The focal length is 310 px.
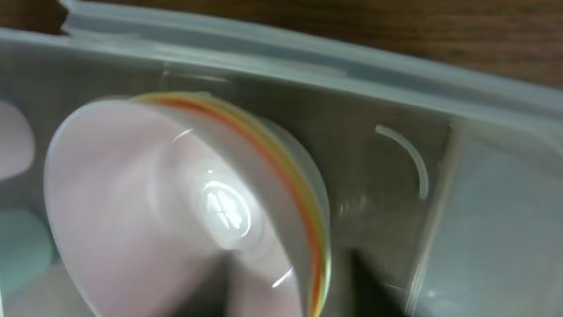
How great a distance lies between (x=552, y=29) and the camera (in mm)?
111

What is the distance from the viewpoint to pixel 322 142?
0.154 meters

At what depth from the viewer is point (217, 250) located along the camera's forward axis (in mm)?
158

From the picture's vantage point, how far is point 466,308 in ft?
0.475

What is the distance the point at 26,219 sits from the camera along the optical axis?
24.9 centimetres

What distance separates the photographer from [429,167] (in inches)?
5.41

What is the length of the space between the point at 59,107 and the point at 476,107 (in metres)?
0.263

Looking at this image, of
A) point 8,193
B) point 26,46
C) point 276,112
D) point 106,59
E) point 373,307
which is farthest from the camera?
point 8,193

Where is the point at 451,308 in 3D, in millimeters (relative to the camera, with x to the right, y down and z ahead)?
(82, 72, 147)

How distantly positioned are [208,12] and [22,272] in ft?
0.817

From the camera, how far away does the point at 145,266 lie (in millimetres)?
143

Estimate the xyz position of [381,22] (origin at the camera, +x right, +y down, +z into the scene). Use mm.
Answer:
(44, -59, 132)

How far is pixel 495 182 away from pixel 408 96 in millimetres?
51

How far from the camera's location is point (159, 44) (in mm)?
178

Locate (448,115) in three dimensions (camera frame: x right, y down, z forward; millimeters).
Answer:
(72, -18, 130)

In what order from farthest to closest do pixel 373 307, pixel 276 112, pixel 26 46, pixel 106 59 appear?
pixel 26 46 → pixel 106 59 → pixel 276 112 → pixel 373 307

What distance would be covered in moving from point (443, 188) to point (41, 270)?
1.022ft

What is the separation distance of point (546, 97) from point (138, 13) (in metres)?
0.207

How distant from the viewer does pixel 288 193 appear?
98mm

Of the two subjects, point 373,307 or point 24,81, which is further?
point 24,81

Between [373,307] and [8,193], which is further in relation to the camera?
[8,193]

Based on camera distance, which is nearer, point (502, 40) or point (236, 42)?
point (502, 40)

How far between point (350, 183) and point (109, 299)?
12.2 centimetres
